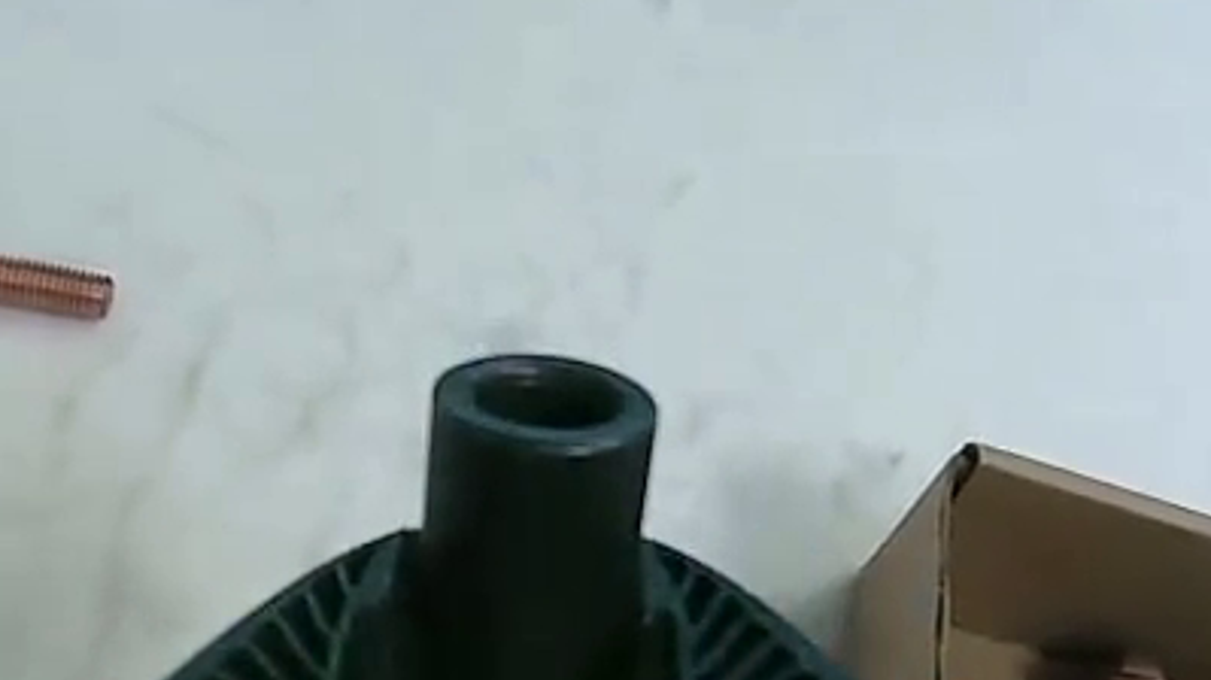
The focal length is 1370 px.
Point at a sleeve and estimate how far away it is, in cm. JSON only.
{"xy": [535, 578], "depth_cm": 12.1}
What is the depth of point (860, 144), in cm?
35.3
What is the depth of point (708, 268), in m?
0.316
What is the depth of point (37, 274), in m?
0.266
